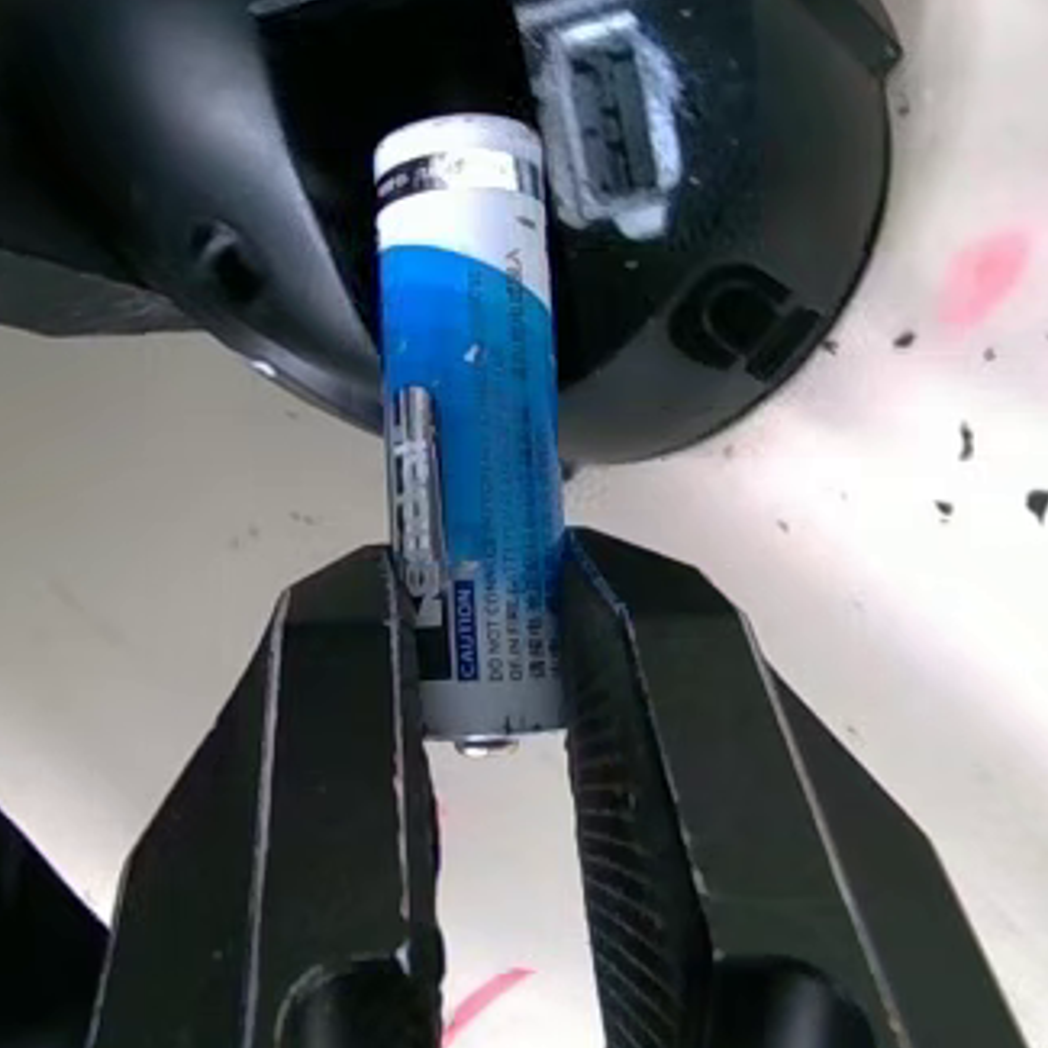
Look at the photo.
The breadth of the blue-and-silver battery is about 1.3 centimeters.
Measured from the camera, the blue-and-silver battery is 9.4 centimeters away.
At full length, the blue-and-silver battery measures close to 4.8 centimeters.
